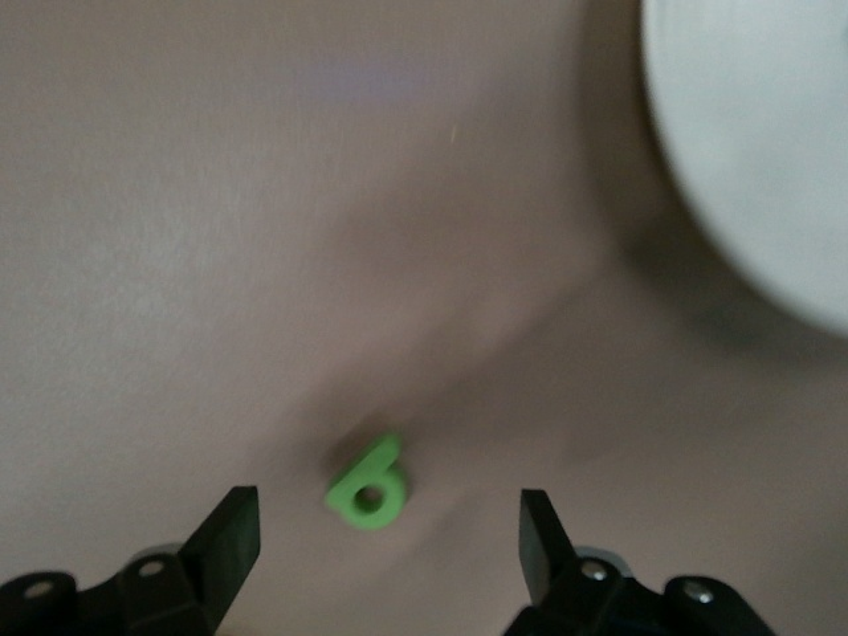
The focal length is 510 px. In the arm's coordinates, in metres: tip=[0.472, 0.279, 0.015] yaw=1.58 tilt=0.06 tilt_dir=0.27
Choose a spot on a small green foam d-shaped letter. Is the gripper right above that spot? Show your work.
Small green foam d-shaped letter: pixel (366, 493)
Spot straight below the gripper: (395, 480)
Offset right in the image ~ -0.011 m
Offset up in the image ~ -0.007 m
Image right, in the arm's axes = (cos(yaw), sin(yaw)) = (cos(1.58), sin(1.58)) = (-0.009, 1.000)
Image up, in the arm's axes = (-sin(yaw), cos(yaw)) = (-1.000, -0.009)
Move = offset right * image right + offset up * image up = -0.011 * (-0.009, 1.000) + (-0.007) * (-1.000, -0.009) = (0.007, -0.011) m
Target = tip + move = (0.472, 0.279) + (0.007, -0.011) = (0.479, 0.268) m
Distance to move = sqrt(0.007**2 + (-0.011)**2) = 0.013 m
Lined up (within 0.02 m)? 0.013 < 0.02, so yes
